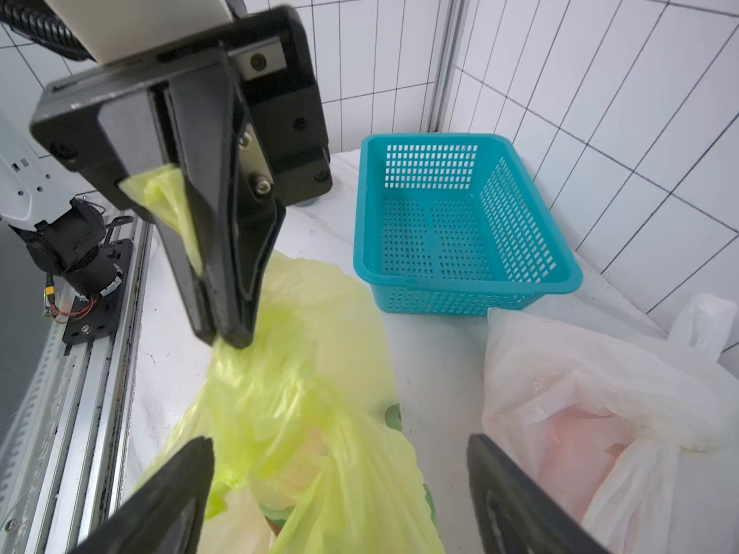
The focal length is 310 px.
Query: With point (131, 276) as zero, what's the depth of point (515, 93)?
A. 0.20 m B. 0.14 m
Result: B
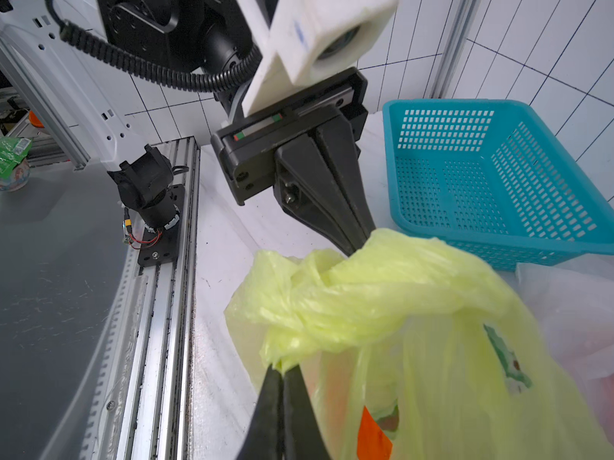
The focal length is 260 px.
Query: With point (261, 405) as zero, what's the depth of point (264, 20)?
A. 0.01 m B. 0.02 m
Result: B
